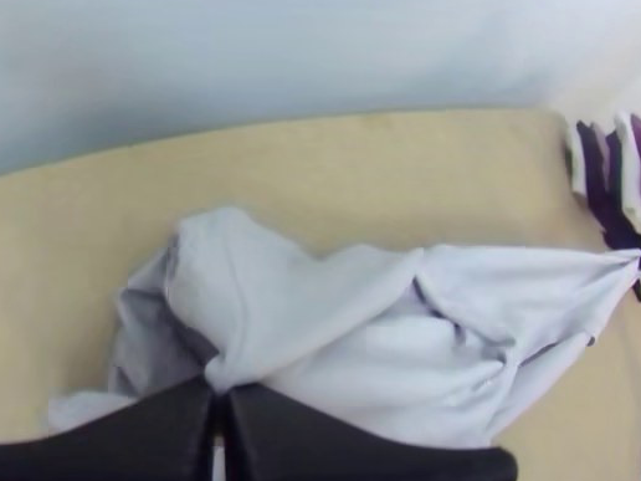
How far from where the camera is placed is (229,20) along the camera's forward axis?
303 mm

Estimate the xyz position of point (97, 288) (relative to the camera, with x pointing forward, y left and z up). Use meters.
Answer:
(0.259, 0.149, -0.032)

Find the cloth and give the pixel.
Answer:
(348, 316)

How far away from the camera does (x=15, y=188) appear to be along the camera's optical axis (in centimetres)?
25.9

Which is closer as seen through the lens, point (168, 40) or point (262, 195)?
point (168, 40)

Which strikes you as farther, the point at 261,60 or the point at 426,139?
the point at 426,139

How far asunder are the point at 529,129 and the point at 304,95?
1.460 ft

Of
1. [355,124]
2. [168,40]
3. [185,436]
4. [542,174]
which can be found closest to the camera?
[185,436]

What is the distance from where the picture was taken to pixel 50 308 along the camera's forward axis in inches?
9.35

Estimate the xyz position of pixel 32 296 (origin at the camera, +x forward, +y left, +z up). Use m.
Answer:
(0.235, 0.188, -0.035)

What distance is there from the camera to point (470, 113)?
585 millimetres

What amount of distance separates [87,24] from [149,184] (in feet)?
0.439

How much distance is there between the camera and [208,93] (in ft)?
1.205

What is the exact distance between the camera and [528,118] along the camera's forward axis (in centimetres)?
69.3

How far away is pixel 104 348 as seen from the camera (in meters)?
0.244

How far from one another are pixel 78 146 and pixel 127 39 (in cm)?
11.6

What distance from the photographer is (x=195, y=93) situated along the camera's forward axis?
35.8cm

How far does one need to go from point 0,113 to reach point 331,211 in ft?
0.930
